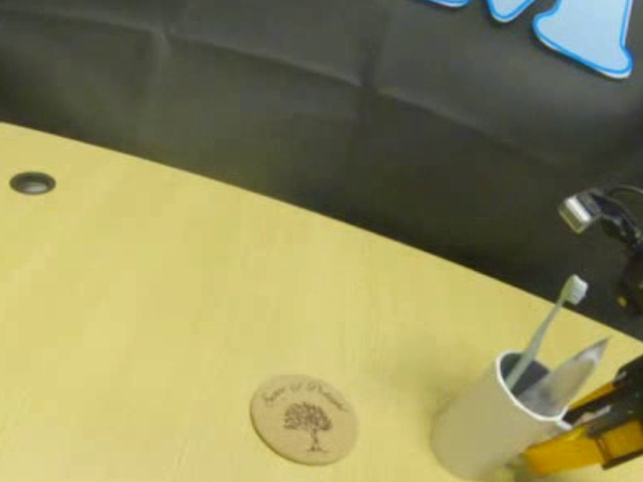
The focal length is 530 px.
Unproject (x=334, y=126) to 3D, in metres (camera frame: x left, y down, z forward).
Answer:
(-0.030, -0.217, 0.859)

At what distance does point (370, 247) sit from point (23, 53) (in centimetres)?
70.2

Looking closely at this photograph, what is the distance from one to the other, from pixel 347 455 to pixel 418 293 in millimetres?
327

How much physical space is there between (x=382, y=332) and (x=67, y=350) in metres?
0.35

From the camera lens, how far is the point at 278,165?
0.89 metres

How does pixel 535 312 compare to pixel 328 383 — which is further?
pixel 535 312

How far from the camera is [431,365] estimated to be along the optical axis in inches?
22.94

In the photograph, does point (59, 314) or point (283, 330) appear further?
point (283, 330)

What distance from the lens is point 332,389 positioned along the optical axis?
0.48 metres

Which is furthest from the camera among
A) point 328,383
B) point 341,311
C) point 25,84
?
point 25,84

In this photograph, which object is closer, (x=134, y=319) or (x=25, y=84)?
(x=134, y=319)

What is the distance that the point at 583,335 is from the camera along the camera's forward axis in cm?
83.2

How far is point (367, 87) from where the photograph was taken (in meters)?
0.83

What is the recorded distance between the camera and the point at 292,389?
459 millimetres

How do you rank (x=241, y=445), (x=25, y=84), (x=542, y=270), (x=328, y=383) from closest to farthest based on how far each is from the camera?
(x=241, y=445), (x=328, y=383), (x=25, y=84), (x=542, y=270)

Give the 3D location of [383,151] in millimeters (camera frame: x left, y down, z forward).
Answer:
(-112, -173, 877)

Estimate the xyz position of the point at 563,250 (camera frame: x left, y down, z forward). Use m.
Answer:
(-0.481, 0.009, 0.938)

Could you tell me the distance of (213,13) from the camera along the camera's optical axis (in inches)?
30.20

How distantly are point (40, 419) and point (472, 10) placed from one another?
88.7cm

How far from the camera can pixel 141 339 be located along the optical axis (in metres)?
0.44

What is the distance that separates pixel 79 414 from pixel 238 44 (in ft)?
2.27

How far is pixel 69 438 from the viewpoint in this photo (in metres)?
0.32

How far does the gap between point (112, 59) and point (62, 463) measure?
0.74 meters
